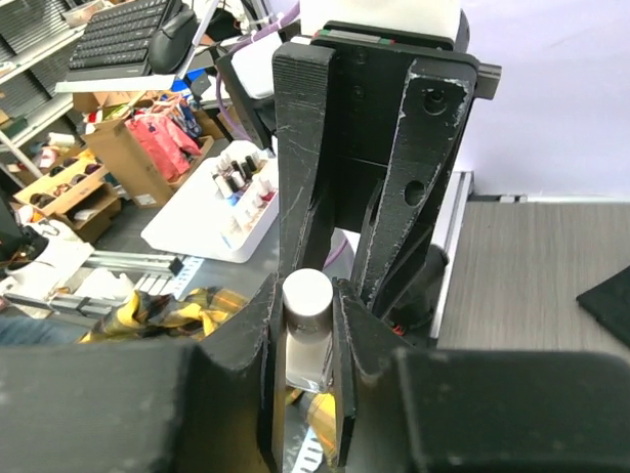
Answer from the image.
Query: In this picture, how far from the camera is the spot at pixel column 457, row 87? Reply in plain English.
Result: It's 12.4 centimetres away.
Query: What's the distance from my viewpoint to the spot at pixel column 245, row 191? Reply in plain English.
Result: The depth is 80.1 centimetres.
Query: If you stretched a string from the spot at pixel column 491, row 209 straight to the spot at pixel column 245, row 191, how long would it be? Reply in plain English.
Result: That's roughly 45.4 centimetres.
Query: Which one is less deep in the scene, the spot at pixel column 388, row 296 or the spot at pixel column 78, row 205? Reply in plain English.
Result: The spot at pixel column 388, row 296 is closer to the camera.
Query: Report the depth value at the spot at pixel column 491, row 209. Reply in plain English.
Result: It's roughly 64.0 centimetres from the lens.
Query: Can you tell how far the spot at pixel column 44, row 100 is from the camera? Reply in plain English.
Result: 313.9 centimetres, roughly.
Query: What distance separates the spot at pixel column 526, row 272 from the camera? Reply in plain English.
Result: It's roughly 53.9 centimetres from the lens.
